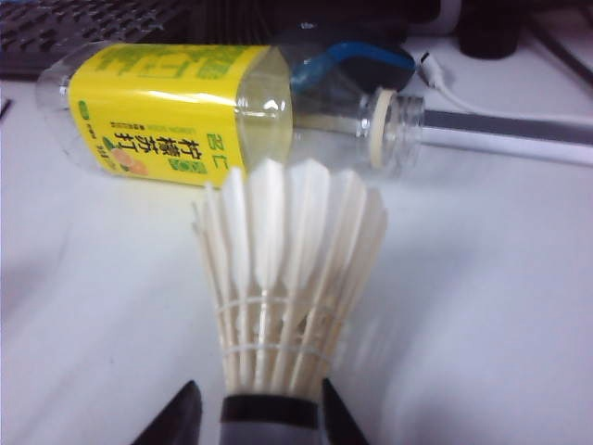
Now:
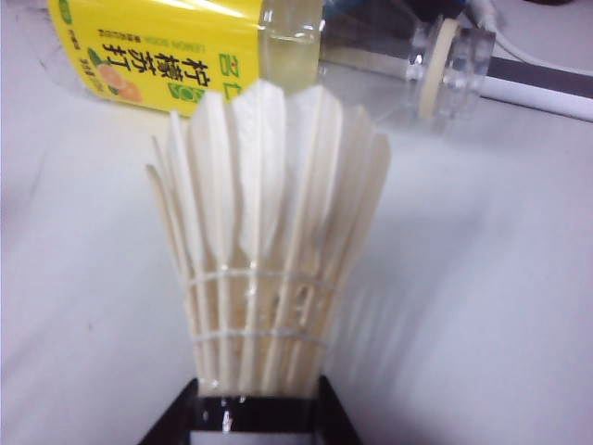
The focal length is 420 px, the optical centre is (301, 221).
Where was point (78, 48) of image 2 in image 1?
[94, 138]
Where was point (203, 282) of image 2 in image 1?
moved
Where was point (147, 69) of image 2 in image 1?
[151, 149]
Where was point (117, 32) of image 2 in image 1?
[125, 123]
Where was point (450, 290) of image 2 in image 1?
[408, 307]
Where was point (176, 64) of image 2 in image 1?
[174, 144]
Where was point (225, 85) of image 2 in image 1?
[214, 157]
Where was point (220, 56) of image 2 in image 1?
[208, 135]
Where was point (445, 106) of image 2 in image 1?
[392, 157]
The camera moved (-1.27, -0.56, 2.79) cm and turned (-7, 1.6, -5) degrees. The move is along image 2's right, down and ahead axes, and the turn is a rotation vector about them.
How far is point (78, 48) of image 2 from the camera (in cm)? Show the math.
Same point in image 1: (94, 138)
Lens distortion: small
Corrected for the turn = (94, 138) rotated by (7, -1.6, 5) degrees = (82, 62)
Parallax in y = 62 - 48 = 14 px
Pixels from centre = 62 - 221 = -159 px
Depth = (focal length * move down - pixels from centre * move ahead) / parallax = (420 * (-0.56) - (-159) * 2.79) / 14 = (-235.2 - (-443.61)) / 14 = 208.41 / 14 = 14.9 cm
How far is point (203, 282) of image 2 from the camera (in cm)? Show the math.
Same point in image 1: it moved, so can't triangulate
Depth: about 8.3 cm
